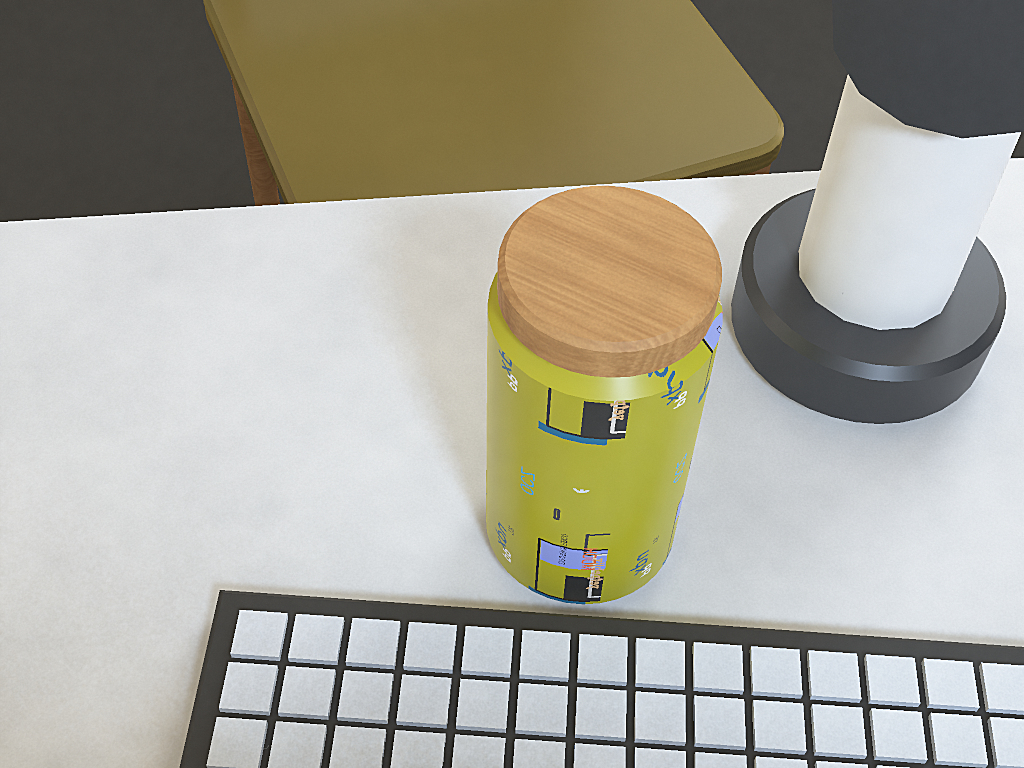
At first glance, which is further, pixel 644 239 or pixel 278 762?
pixel 278 762

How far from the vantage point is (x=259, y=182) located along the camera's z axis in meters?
1.486

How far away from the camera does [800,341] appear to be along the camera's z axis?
19.67 inches

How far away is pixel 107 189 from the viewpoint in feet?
5.761

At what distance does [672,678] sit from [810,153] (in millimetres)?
1493

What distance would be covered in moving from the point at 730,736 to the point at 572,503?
91mm

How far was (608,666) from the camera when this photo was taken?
1.431 ft

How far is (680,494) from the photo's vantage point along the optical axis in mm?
438

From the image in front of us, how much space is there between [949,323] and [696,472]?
0.111m

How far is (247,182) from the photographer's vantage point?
1.769 meters

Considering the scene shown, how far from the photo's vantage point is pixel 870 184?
455mm

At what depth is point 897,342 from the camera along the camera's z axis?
49.9 cm

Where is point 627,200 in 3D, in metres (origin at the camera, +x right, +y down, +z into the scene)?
(0.034, -0.053, 0.387)

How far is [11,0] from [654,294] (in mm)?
1890

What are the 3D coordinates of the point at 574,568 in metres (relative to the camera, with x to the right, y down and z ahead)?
(0.021, 0.061, 0.443)

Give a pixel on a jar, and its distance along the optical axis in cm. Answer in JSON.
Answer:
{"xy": [596, 387], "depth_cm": 36.7}

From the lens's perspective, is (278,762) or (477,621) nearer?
(278,762)

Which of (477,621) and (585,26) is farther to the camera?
(585,26)
